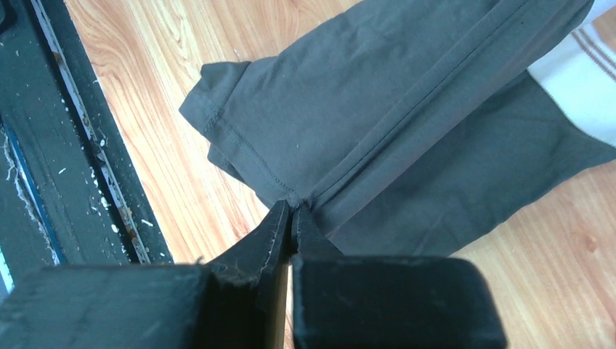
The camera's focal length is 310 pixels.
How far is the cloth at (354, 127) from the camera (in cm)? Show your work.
Physical size ≈ 23.0 cm
Opposite edges: (195, 127), (574, 127)
Size in the image = 574 - 195 = 379 px
Depth = focal length * physical size / size in the image = 310 * 23.0 / 379 = 18.8 cm
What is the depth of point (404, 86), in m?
0.184
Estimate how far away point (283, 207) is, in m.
0.139
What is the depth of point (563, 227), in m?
0.184
